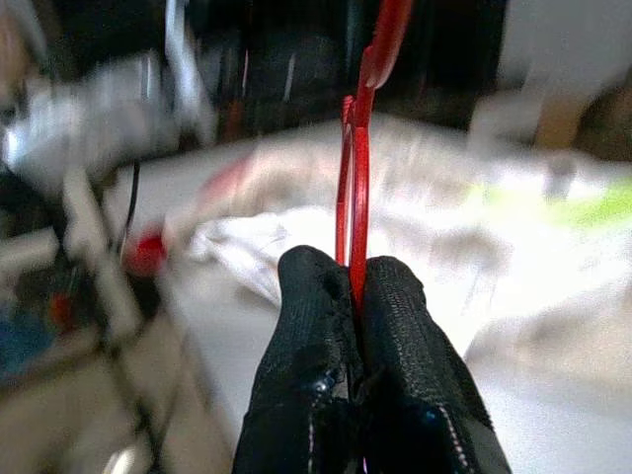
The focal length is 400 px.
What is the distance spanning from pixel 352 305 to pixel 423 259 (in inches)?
12.23

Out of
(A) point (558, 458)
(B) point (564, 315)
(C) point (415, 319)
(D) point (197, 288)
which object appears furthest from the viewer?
(D) point (197, 288)

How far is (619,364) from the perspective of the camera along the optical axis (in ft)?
0.966

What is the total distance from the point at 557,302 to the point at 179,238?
0.406 metres

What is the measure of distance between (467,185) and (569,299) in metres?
0.183

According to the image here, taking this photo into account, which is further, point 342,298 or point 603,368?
point 603,368

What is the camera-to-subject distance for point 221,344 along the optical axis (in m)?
0.380

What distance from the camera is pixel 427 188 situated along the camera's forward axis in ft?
1.627

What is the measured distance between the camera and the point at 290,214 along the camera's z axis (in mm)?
453

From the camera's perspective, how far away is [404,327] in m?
0.067

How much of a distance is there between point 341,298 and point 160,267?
462mm

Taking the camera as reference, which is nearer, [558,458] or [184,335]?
[558,458]

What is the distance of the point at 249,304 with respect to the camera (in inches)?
16.61

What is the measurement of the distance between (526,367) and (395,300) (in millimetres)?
296

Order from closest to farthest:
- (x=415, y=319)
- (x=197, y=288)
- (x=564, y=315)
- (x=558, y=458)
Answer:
(x=415, y=319) → (x=558, y=458) → (x=564, y=315) → (x=197, y=288)

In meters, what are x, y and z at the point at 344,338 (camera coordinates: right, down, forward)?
(0.005, 0.017, 0.066)

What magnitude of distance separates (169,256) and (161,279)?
0.104ft

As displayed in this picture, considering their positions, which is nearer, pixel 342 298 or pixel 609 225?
pixel 342 298

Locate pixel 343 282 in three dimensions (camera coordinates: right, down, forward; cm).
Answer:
(0.6, 1.0, 8.1)

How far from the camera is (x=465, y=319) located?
1.098 feet

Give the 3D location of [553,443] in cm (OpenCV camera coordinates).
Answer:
(15.6, 13.6, 26.0)

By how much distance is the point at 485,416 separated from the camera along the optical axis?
0.198 feet

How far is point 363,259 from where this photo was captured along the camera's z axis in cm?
8.5
